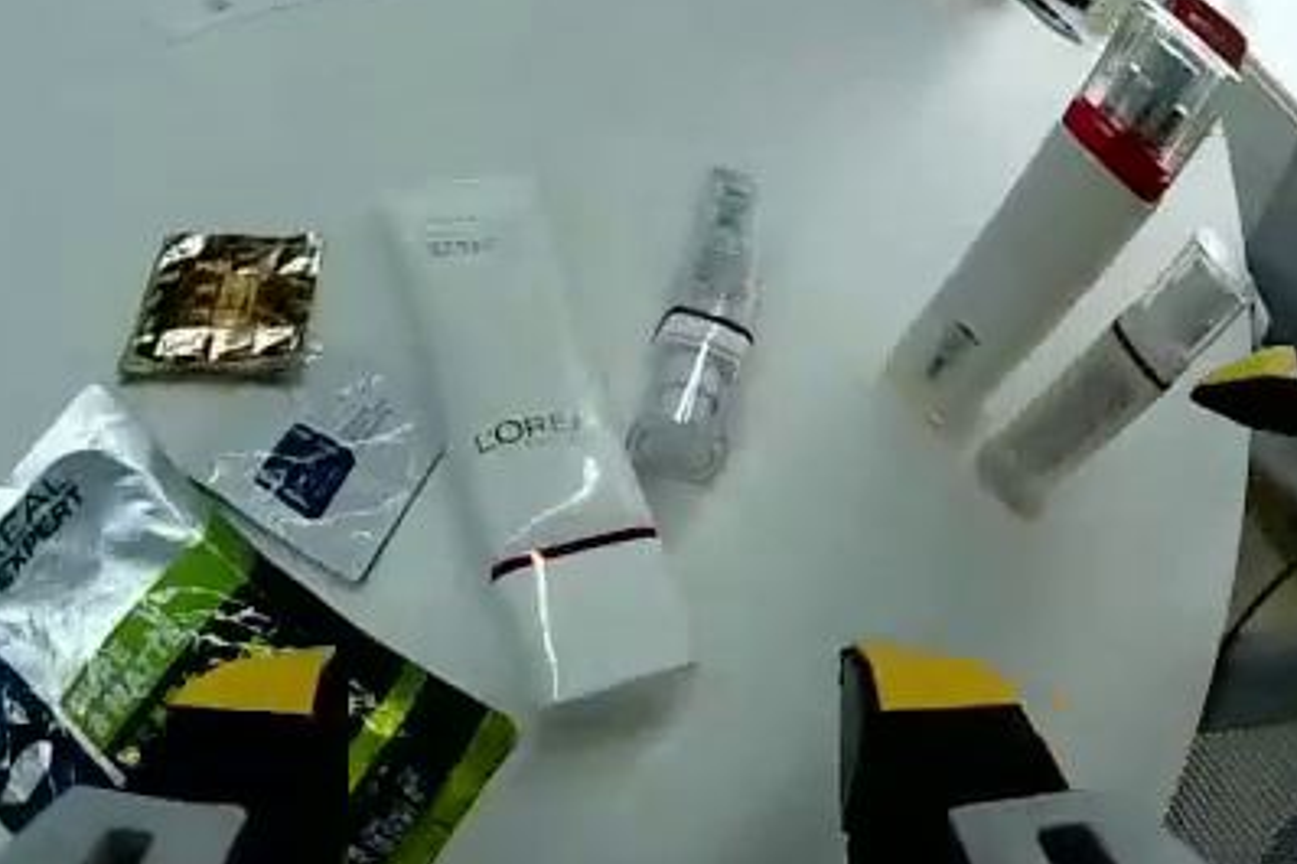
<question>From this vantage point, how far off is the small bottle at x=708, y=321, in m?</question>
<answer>0.208 metres</answer>
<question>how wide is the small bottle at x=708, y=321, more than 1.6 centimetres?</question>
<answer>Yep</answer>
